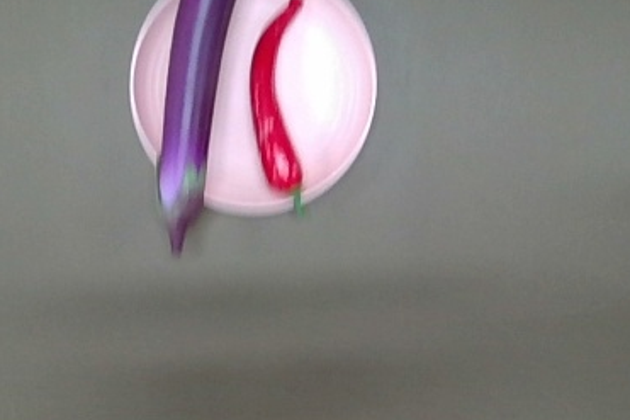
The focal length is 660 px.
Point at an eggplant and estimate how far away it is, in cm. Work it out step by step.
Location: (199, 73)
Opposite edges: (167, 81), (216, 90)
Size in pixels = √((216 - 167)² + (90 - 81)²) = 50 px
Physical size ≈ 3.8 cm
Depth = focal length × physical size / size in pixels = 660 × 3.8 / 50 = 50.2 cm
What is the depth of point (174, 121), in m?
0.51
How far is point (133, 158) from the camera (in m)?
0.56
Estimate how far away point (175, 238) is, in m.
0.53
